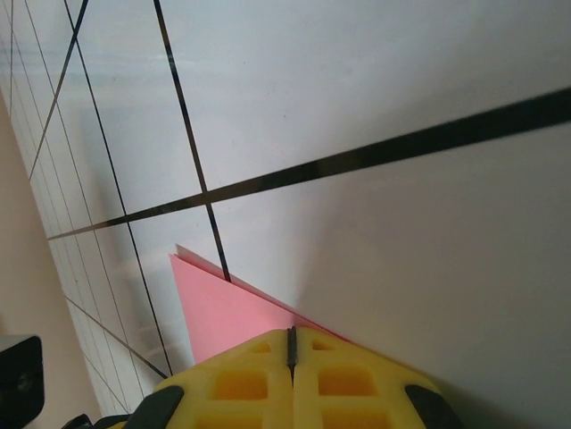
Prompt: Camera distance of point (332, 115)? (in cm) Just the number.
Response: 6.9

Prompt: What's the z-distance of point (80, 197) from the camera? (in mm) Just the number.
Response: 280

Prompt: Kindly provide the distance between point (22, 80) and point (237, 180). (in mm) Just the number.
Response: 393

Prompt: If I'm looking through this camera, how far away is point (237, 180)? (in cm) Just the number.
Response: 10.0

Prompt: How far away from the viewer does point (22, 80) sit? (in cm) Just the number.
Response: 36.3

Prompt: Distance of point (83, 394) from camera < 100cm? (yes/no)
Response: Yes

